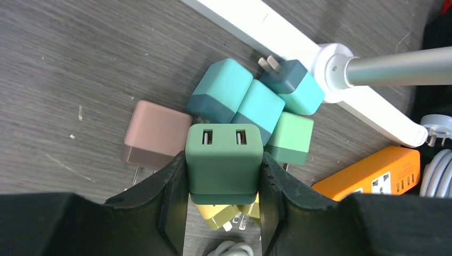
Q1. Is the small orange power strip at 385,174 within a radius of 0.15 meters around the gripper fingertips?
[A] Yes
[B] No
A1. [B]

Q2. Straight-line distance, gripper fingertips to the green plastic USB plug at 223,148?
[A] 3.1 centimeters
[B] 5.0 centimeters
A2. [A]

